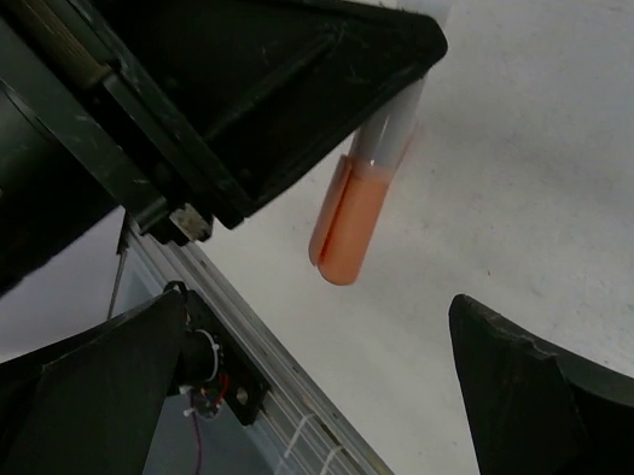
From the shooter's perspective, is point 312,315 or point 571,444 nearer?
point 571,444

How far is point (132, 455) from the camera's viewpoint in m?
0.114

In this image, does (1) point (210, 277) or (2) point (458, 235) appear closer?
(2) point (458, 235)

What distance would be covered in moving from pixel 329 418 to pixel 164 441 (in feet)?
1.204

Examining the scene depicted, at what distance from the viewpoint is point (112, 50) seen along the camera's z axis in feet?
0.363

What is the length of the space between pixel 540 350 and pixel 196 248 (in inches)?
23.72

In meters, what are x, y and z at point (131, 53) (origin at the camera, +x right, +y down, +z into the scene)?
(-0.043, -0.042, 0.111)

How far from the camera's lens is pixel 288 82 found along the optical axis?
13.1cm

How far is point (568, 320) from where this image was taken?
30.9 centimetres

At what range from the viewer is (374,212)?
162 millimetres

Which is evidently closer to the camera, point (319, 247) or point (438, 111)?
point (319, 247)

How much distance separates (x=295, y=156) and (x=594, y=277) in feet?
0.828

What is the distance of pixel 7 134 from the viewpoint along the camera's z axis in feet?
0.393

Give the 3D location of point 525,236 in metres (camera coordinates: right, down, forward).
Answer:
(0.149, 0.000, 0.331)

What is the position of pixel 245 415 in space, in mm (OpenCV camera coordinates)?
(-84, 211, 555)

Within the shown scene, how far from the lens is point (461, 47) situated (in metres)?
0.370

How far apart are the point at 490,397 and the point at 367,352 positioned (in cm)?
33.2

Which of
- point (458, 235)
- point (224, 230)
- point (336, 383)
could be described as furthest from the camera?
point (224, 230)

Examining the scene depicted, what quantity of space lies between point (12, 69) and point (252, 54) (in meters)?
0.055

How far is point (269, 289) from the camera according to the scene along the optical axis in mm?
538

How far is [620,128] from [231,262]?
437 millimetres

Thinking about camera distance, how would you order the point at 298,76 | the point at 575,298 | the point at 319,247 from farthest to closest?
1. the point at 575,298
2. the point at 319,247
3. the point at 298,76

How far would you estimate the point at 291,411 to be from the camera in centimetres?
51.1
